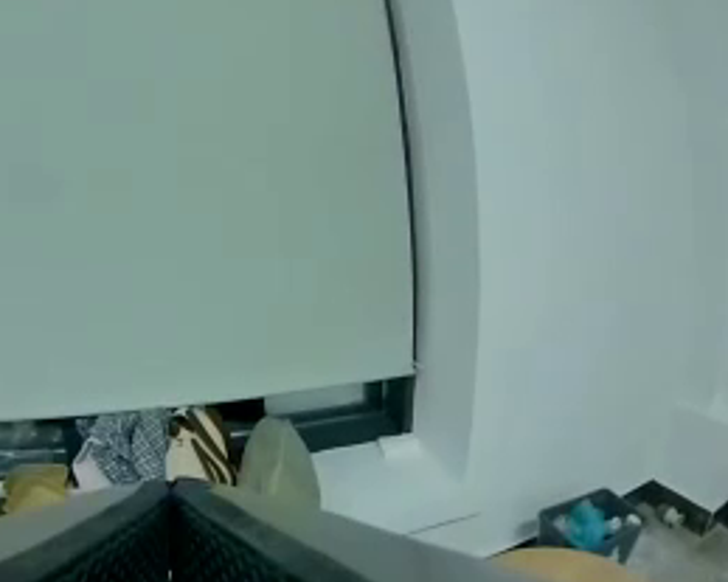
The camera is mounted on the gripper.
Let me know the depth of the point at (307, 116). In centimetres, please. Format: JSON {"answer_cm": 97.9}
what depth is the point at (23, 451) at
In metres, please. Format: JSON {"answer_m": 0.918}
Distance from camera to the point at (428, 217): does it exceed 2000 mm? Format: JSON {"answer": false}
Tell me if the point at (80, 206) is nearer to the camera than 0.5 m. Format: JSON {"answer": false}
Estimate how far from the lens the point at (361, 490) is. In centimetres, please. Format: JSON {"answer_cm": 108.6}
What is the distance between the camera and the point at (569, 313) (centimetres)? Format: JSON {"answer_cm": 114.4}
